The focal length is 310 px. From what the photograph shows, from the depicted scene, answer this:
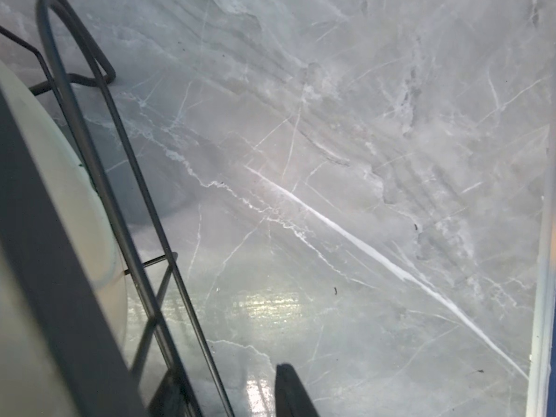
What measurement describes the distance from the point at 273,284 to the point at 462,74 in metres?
0.168

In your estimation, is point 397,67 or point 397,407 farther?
point 397,407

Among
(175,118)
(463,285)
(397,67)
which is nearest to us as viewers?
(175,118)

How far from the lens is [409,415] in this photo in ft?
0.745

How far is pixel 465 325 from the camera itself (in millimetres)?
227

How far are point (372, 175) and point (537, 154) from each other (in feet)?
0.351

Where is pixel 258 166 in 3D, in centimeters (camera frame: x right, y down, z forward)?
(-1.3, -2.4, 19.1)

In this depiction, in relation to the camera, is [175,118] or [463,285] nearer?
[175,118]

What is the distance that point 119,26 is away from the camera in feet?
0.551

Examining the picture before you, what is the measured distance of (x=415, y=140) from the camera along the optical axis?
207mm

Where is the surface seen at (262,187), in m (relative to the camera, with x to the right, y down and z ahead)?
(-0.011, -0.012, 0.193)

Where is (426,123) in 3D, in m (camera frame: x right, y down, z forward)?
(0.089, -0.049, 0.208)

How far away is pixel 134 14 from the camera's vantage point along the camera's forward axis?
169mm

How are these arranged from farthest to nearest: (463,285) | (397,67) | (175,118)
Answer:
(463,285) > (397,67) > (175,118)

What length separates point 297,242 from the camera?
7.89 inches

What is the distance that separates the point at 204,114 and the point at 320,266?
113 mm

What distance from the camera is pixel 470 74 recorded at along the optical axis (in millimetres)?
210

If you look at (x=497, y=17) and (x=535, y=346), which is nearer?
(x=497, y=17)

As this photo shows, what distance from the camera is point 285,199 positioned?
196 millimetres

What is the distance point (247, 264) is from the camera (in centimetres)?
19.6

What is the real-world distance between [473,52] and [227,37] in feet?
0.494

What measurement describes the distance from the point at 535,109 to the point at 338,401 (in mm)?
214

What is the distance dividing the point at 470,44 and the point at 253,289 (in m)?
0.193
